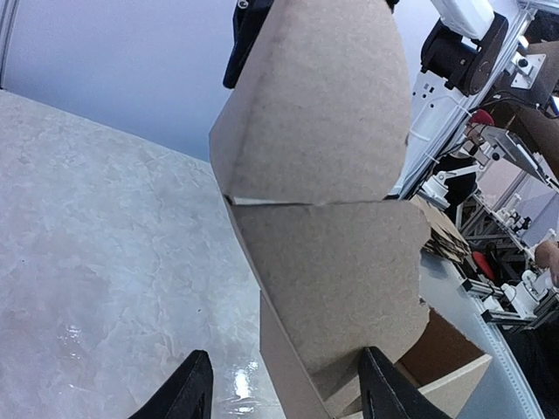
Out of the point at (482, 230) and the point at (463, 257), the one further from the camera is the point at (482, 230).
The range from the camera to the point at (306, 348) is 0.086 m.
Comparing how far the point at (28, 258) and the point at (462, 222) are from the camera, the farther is the point at (462, 222).
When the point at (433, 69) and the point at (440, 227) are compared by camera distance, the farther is the point at (440, 227).
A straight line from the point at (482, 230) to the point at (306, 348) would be 3.886 m long.
